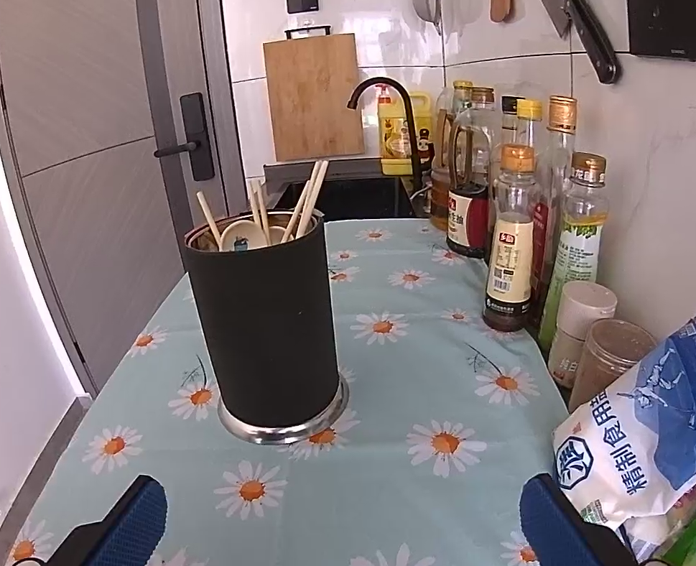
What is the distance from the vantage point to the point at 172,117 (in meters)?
1.23

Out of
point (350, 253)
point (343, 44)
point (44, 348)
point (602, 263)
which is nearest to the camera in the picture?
point (602, 263)

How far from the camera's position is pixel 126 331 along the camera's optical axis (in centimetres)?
156.7

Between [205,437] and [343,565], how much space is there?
173 millimetres

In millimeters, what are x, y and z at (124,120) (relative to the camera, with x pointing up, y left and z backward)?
(552, 702, -1225)

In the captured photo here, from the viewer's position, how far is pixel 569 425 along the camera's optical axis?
28.2cm

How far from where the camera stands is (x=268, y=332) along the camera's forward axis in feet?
1.01

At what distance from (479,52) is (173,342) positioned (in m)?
0.77

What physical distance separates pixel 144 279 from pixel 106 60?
79.1cm

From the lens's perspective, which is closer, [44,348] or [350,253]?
[350,253]

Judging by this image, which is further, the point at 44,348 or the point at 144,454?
the point at 44,348

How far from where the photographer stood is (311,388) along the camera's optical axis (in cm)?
34.2

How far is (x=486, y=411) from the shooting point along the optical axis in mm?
355

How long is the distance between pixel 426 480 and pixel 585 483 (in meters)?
0.12

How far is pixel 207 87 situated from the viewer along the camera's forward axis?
3.886 ft

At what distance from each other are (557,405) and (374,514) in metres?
0.19

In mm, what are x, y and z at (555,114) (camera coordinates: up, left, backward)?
(180, -208, -393)

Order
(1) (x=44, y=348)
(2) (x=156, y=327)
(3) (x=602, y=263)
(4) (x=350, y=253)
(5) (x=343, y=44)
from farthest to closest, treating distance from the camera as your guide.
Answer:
(1) (x=44, y=348), (5) (x=343, y=44), (4) (x=350, y=253), (2) (x=156, y=327), (3) (x=602, y=263)

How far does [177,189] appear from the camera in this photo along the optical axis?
1.33 metres

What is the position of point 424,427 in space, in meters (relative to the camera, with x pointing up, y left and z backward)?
(-0.117, -0.064, -0.347)

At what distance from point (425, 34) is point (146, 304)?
4.263ft

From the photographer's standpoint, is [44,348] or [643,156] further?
[44,348]

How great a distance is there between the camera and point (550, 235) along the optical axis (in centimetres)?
42.6
